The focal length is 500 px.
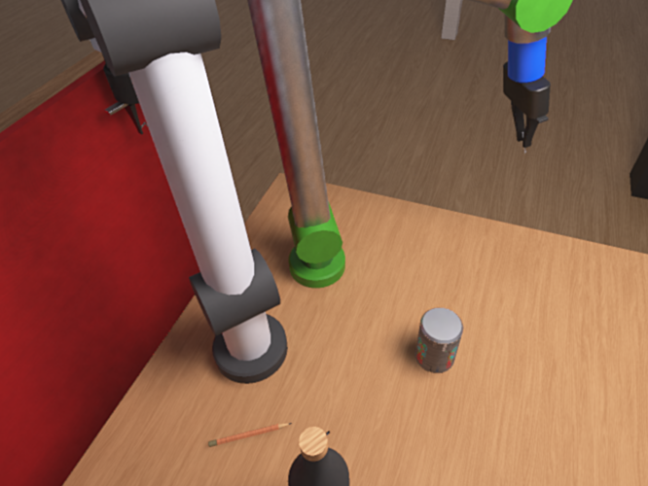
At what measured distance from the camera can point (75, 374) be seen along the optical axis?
107.8cm

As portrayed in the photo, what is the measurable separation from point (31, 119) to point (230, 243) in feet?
1.365

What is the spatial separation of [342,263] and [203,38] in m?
0.617

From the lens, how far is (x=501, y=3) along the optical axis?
0.718 meters

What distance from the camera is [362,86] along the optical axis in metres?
2.767

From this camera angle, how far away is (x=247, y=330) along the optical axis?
84.1 cm

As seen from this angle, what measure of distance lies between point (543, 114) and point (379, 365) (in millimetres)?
538

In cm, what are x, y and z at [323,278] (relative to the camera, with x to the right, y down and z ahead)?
(-0.1, 7.3, 102.9)

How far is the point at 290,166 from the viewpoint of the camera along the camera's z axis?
0.846 meters

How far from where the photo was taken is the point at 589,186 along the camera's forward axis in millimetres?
2123

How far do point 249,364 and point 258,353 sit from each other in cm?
2.5

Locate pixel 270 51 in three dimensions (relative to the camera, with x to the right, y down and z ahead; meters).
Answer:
(-0.074, -0.267, 0.687)

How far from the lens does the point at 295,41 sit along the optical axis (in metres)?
0.684

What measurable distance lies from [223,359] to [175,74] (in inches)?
21.41

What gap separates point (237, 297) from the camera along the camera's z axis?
0.772 meters

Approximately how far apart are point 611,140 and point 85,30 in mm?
2359

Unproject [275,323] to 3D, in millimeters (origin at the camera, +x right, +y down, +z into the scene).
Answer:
(-91, 153, 957)

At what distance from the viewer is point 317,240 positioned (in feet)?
3.138
